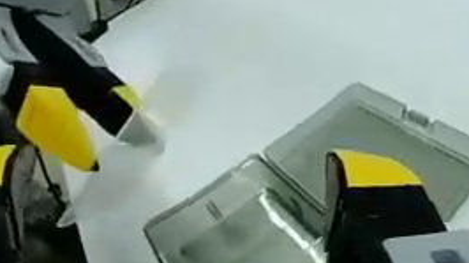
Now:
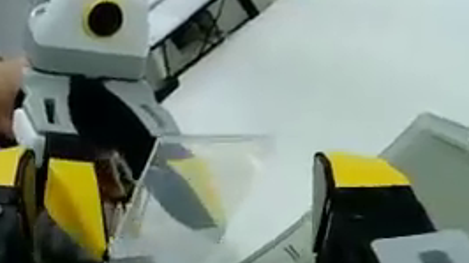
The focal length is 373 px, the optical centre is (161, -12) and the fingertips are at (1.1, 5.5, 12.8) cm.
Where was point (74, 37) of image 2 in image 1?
out of view
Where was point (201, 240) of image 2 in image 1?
[119, 188]
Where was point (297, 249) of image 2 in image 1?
[217, 206]
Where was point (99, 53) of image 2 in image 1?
out of view
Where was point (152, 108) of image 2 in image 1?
[86, 48]
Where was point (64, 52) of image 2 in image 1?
out of view
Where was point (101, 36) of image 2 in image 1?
out of view
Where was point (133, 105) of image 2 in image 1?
[71, 43]
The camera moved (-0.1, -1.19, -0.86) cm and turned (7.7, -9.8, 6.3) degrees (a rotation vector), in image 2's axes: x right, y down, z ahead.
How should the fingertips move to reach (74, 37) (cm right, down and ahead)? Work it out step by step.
Same point in image 1: out of view, so can't triangulate
Depth by eye ≈ 21.9 cm
Right of the camera ≈ -5.2 cm
Down from the camera ≈ 3.0 cm
From the fingertips = (right, down, depth) - fingertips = (-5.2, 3.0, 21.9) - (1.1, 5.5, 12.8) = (-6.3, -2.5, 9.1) cm
Between the fingers? no
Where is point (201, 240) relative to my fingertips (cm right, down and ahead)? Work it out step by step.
Same point in image 1: (119, 188)
Lens distortion: too large to triangulate
Depth by eye ≈ 13.3 cm
Right of the camera ≈ 1.7 cm
Down from the camera ≈ 10.9 cm
From the fingertips = (right, down, depth) - fingertips = (1.7, 10.9, 13.3) - (1.1, 5.5, 12.8) = (0.6, 5.4, 0.5) cm
Between the fingers? no
